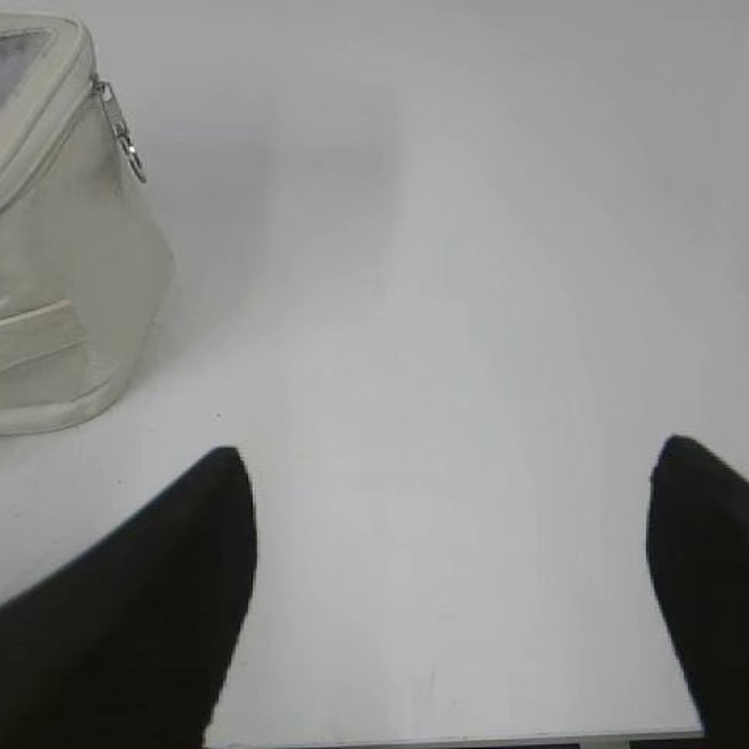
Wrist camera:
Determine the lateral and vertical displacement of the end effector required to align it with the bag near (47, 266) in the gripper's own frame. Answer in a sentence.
To center the bag near (47, 266) on the tool axis, the gripper moves 15.3 centimetres to the left and 2.1 centimetres down.
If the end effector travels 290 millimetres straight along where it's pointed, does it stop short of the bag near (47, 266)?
No.
